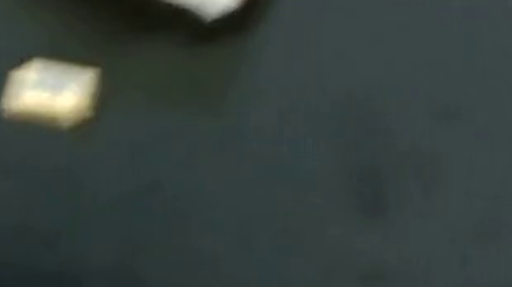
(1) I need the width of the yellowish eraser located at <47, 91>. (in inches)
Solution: Something like 1.8 in.
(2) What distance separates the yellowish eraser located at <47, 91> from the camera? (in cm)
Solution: Roughly 47.9 cm.
